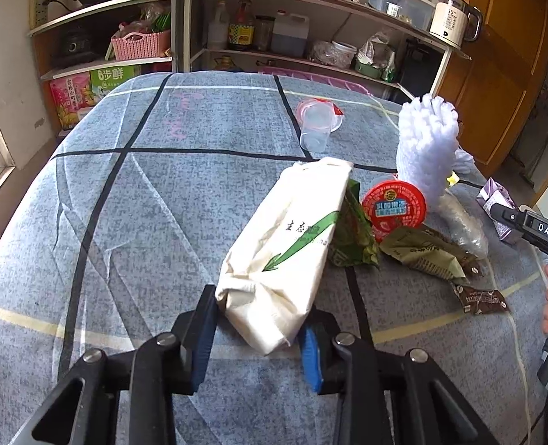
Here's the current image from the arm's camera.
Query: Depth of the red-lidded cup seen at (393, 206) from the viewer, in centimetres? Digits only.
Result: 15.0
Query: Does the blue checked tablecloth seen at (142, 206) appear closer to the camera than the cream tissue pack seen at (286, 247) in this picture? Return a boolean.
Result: False
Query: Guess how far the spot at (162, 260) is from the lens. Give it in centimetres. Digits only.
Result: 12.9
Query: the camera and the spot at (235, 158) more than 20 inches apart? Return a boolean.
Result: False
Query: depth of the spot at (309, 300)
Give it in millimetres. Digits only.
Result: 90
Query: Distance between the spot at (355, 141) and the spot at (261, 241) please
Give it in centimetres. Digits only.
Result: 20.3
